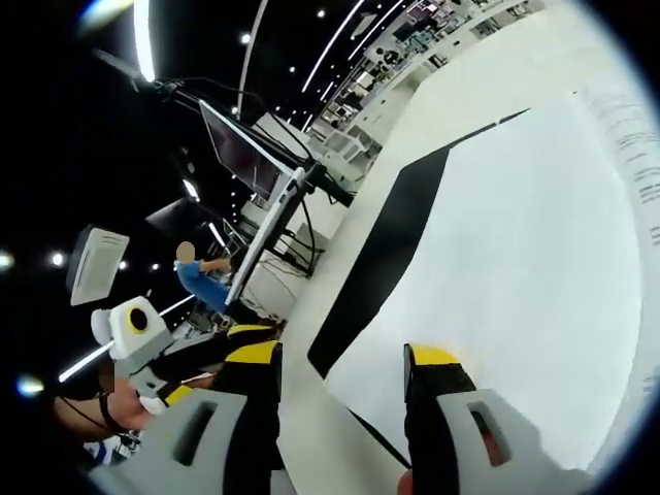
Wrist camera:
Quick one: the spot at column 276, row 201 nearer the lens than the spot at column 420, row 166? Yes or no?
No.

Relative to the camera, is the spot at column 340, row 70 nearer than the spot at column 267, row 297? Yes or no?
No.

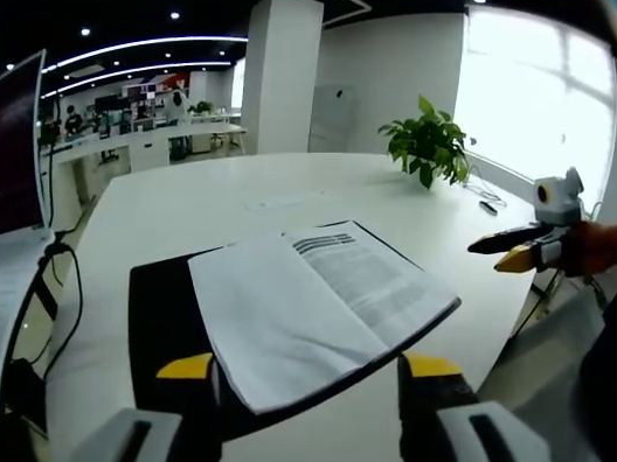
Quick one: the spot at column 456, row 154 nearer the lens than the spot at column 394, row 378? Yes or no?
No.

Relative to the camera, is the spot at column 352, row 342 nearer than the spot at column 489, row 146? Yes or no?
Yes.

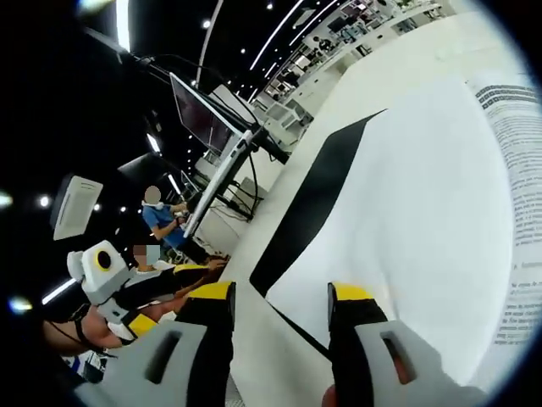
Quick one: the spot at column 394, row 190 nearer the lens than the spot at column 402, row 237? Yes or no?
No.

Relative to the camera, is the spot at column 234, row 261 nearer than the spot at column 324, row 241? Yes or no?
No.

